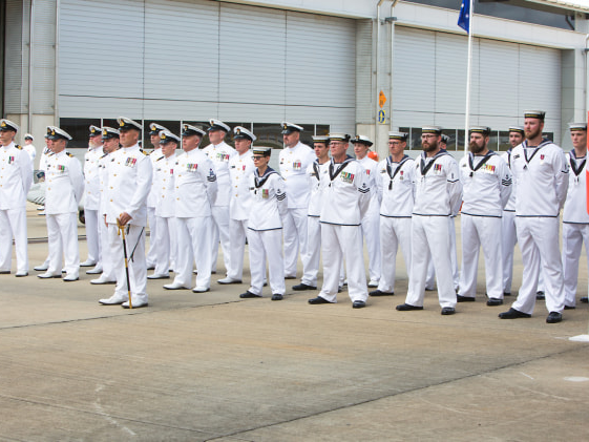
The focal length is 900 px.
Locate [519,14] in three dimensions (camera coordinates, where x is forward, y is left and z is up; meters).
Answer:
(43.69, -10.96, 10.09)

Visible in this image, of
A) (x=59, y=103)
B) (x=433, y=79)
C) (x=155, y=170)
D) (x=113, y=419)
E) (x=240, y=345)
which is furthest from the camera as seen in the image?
(x=433, y=79)

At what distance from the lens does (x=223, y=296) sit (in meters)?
11.6

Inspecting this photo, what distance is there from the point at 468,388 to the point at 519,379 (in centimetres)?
53

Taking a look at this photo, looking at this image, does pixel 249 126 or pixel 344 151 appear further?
pixel 249 126

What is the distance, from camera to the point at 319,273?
562 inches

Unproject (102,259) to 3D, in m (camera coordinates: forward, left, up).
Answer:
(12.78, 2.72, -0.55)

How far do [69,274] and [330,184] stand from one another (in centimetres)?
438

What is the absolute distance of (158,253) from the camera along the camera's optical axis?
13.7m

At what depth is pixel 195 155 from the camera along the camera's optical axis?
12443 mm

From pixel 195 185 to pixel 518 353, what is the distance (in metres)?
5.83

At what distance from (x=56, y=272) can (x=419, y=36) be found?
2945cm

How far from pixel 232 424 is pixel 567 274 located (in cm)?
643

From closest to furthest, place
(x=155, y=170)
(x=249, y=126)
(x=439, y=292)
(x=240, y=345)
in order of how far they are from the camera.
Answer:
(x=240, y=345), (x=439, y=292), (x=155, y=170), (x=249, y=126)

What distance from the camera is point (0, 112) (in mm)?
32565

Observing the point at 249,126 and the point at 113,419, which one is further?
the point at 249,126

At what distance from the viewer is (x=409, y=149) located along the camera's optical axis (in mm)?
40584

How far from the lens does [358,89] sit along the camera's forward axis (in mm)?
37746

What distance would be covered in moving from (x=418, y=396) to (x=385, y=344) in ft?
6.36

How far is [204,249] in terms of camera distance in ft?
40.8

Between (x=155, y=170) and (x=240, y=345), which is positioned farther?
(x=155, y=170)

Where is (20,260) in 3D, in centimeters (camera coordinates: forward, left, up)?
(1360, 413, -60)

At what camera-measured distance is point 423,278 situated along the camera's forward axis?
10596 millimetres
